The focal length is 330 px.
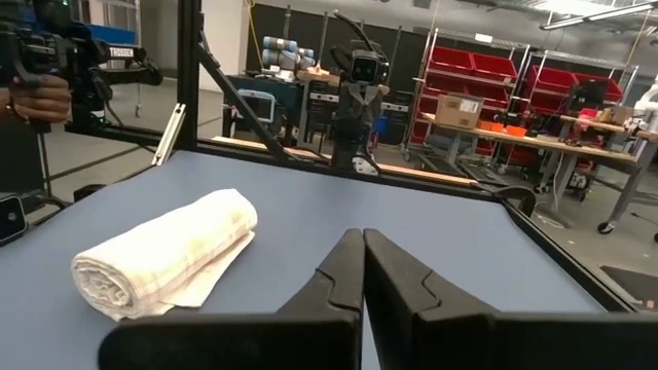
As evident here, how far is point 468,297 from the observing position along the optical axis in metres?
0.066

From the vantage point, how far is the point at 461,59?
3800 millimetres

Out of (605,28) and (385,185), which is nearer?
(385,185)

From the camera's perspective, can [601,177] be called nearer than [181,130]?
No

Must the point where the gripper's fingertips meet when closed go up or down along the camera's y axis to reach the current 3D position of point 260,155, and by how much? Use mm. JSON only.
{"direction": "up", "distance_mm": 90}

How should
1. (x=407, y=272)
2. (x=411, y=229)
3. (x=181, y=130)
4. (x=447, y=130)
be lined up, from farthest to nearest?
1. (x=447, y=130)
2. (x=181, y=130)
3. (x=411, y=229)
4. (x=407, y=272)

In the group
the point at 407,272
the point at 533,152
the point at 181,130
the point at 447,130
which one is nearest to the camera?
the point at 407,272

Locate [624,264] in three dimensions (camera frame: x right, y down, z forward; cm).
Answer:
(211.4, 55.6, 236.8)

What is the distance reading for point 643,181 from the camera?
282.7 cm

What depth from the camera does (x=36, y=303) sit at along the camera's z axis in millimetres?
291

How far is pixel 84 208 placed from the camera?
452 mm

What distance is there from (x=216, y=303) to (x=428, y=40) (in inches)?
168.06

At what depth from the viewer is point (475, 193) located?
751 millimetres

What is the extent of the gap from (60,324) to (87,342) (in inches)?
1.40

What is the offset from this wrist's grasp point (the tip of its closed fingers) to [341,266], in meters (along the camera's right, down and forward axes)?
(-0.008, 0.000, -0.030)

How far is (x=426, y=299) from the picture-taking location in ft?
0.211

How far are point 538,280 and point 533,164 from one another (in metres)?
3.817

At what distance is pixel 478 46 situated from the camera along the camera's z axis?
13.234 ft

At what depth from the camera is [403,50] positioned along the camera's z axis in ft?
13.244

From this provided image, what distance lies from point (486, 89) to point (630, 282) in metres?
2.400

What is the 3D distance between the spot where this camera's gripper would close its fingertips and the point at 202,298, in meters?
0.268

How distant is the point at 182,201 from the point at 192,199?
0.055ft

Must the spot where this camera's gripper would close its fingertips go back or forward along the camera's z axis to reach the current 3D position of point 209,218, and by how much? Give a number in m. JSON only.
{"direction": "forward", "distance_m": 0.259}

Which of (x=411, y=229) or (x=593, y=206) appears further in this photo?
(x=593, y=206)

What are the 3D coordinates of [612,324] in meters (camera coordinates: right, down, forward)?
(0.031, 0.015, 0.036)

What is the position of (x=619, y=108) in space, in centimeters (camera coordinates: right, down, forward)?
(289.3, -78.5, 329.7)

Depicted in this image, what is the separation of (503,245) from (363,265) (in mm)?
553
